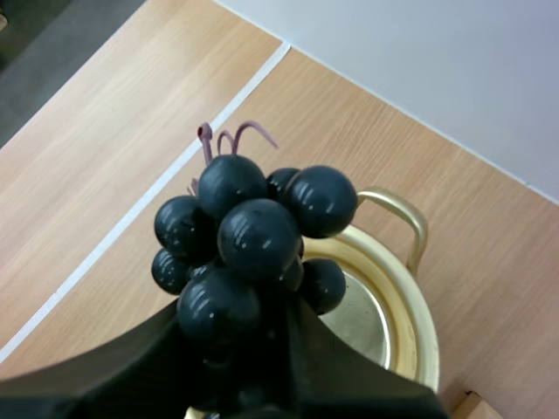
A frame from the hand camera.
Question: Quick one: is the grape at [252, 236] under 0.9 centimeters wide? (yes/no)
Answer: No.

